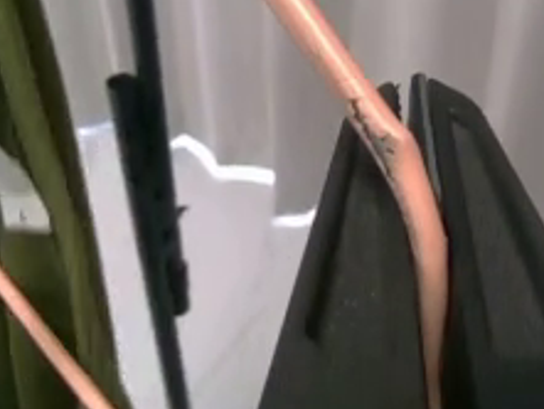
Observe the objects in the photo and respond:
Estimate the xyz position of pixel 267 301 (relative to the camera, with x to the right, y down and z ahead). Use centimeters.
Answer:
(-0.5, 17.1, 145.8)

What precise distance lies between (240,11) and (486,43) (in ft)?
1.535

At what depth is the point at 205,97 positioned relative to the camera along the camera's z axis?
5.401ft

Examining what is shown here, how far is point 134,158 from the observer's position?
67.9cm

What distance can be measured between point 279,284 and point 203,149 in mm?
409

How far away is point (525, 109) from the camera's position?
1.195 meters

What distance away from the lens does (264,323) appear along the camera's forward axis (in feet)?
4.654

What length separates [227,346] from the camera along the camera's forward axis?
1.390m

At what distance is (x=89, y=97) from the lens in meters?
1.781

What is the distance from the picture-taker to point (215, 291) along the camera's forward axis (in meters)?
1.480

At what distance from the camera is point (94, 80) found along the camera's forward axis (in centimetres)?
174.4

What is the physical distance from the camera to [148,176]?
0.708 metres

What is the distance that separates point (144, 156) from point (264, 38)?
0.753 m

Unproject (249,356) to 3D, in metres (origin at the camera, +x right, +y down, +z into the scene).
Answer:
(-0.034, 0.250, 1.374)

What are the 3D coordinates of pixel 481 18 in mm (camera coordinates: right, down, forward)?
(317, -281, 1161)
